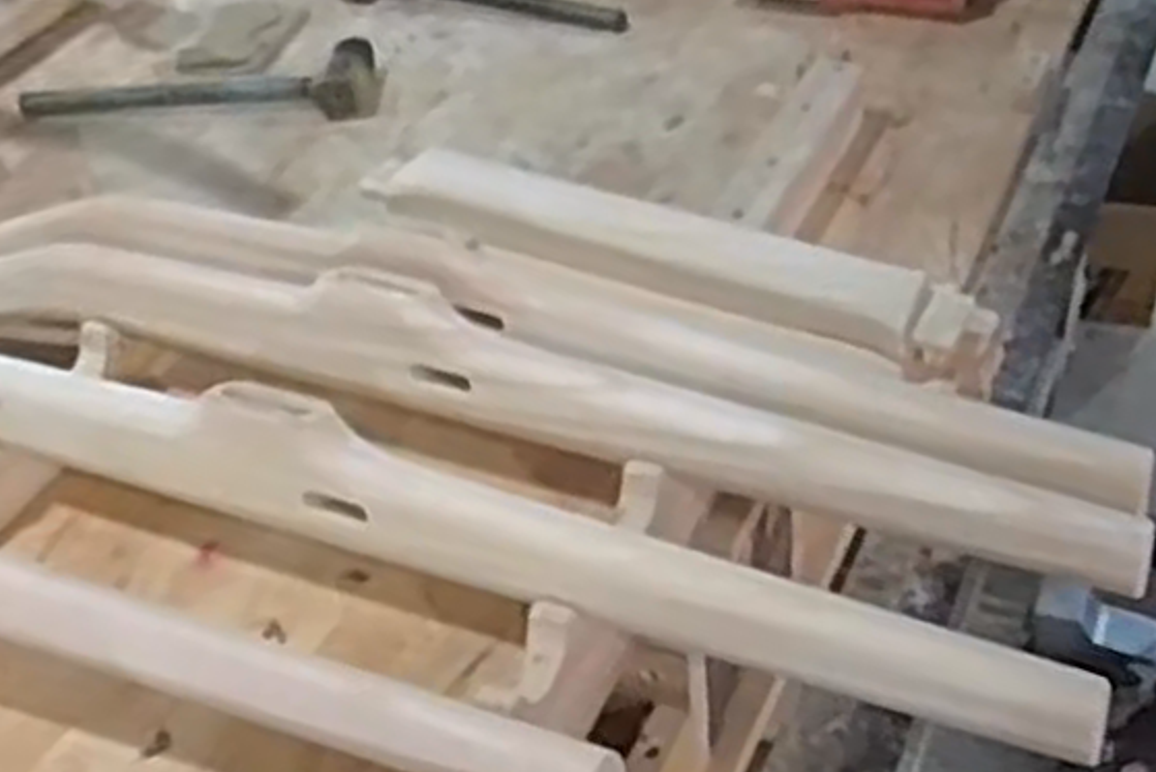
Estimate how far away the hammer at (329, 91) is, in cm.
141.7
